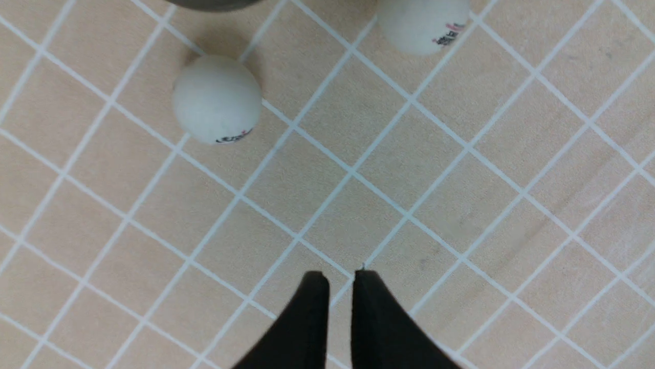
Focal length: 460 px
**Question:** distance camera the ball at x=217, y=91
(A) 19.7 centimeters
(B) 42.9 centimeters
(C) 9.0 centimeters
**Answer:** (A) 19.7 centimeters

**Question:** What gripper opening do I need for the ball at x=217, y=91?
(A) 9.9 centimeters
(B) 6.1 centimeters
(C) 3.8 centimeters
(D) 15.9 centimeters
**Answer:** (C) 3.8 centimeters

